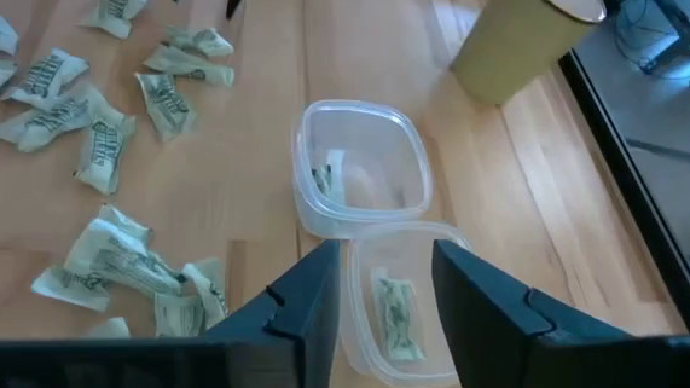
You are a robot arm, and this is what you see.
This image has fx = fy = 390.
Looking at this photo, is the spot at pixel [670, 93] or the spot at pixel [318, 54] farther from where the picture was taken?
spot at pixel [670, 93]
Is the spot at pixel [11, 337] more in the foreground than the spot at pixel [193, 183]? Reply YES or NO.
YES
Where along the depth axis is the spot at pixel [665, 42], counting from the camera (centimeters)? Number only.
274.4
What is the Euclidean distance between the spot at pixel [193, 183] and the spot at pixel [578, 339] (centimeters)? Number only.
24.0
Please tell me the depth of the spot at pixel [578, 339] as seen from the camera. (in centimeters) Number only.
5.9
the depth at the spot at pixel [672, 27] (centimeters)? Number only.
266.1
